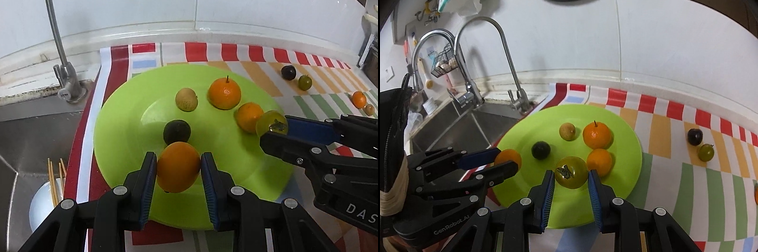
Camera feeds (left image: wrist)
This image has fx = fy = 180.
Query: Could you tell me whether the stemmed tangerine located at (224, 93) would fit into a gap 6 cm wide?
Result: yes
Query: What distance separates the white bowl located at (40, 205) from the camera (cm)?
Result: approximately 13.7 cm
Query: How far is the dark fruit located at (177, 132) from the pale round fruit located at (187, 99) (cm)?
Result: approximately 4.9 cm
